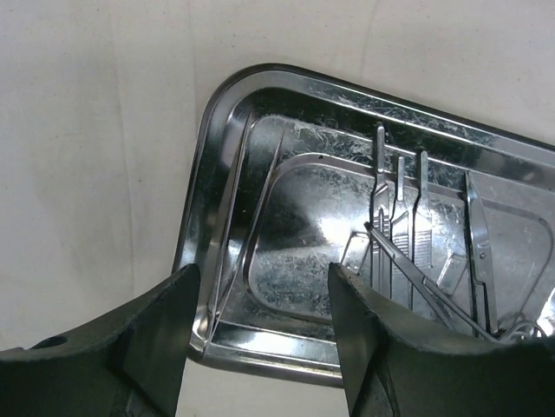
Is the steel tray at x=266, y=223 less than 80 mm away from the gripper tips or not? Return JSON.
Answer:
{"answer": true}
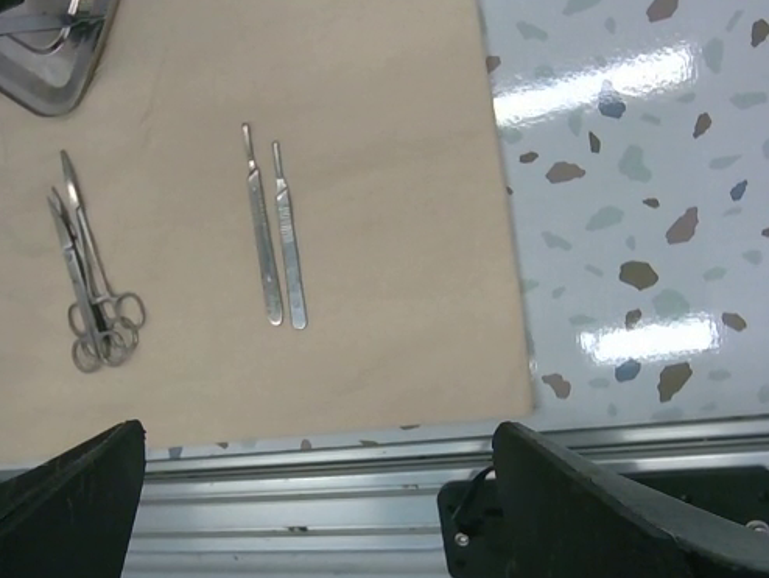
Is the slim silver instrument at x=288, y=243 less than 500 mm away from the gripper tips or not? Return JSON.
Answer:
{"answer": true}
